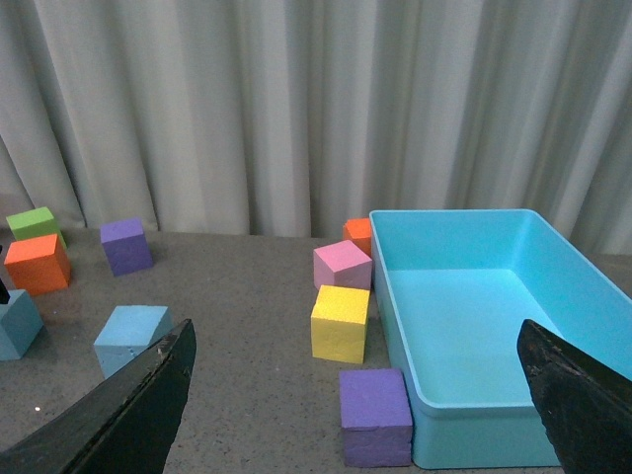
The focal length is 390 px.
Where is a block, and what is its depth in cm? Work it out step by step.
Pixel: (376, 419)
Edge pixels: (341, 420), (411, 416)
Size in the image = √((411 − 341)² + (420 − 416)²) = 70 px
Actual size ≈ 5.9 cm
Depth = focal length × actual size / size in the image = 390 × 5.9 / 70 = 32.9 cm
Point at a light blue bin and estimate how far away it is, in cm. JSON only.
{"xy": [461, 276], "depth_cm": 60.0}
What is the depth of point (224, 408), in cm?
40.1
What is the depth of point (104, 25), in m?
0.543
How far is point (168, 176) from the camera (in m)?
0.682
